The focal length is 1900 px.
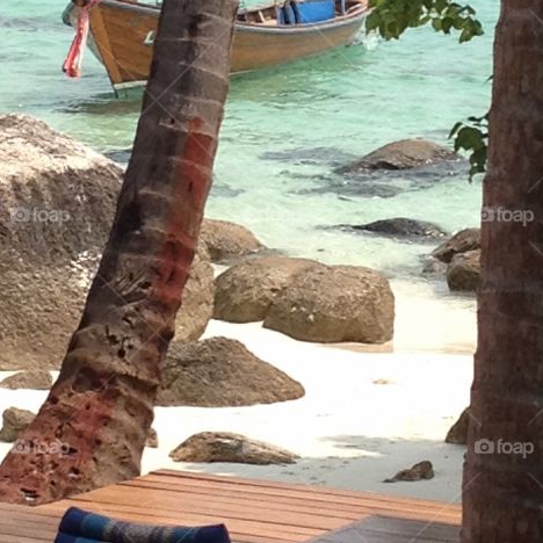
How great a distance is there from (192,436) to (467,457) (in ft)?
19.1

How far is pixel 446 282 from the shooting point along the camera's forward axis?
52.4ft

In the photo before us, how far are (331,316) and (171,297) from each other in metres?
4.96

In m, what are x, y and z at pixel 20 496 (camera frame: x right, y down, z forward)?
(-0.98, 0.88, 7.44)

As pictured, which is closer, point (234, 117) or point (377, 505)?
point (377, 505)

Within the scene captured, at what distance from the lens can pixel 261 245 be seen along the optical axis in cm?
1783

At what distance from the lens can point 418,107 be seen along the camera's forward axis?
99.9 ft

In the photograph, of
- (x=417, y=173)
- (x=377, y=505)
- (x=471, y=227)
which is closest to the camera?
(x=377, y=505)

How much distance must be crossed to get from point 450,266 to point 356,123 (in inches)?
493

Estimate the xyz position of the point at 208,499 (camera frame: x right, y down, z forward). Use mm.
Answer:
(-231, 831, 6956)

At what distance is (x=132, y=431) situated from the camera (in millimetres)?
7785

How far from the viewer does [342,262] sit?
1740 centimetres

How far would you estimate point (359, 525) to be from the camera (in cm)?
578

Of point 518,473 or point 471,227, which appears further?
point 471,227

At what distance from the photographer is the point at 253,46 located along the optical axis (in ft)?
96.3

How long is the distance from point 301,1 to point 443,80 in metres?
3.88

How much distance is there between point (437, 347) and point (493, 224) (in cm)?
963

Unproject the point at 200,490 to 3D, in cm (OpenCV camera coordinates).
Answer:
(-27, 81, 709)

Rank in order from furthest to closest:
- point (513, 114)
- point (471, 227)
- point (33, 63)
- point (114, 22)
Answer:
point (33, 63)
point (114, 22)
point (471, 227)
point (513, 114)

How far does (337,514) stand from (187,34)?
2.14m

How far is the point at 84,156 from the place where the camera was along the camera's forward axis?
11609 millimetres

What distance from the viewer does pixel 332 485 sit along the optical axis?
9.18 metres
